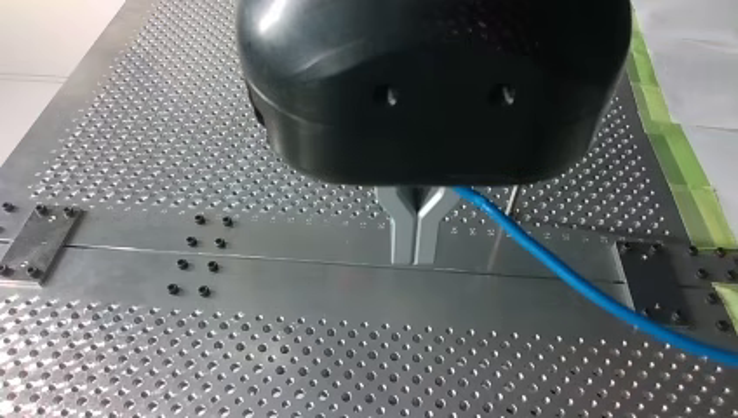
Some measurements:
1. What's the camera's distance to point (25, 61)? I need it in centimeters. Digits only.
87.4
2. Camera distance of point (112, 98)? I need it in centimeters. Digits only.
71.1
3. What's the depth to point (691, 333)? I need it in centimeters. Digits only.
49.9
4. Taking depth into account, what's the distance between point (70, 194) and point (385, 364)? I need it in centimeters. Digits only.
40.6
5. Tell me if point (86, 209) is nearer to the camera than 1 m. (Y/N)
Y
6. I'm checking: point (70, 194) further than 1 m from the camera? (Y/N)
N
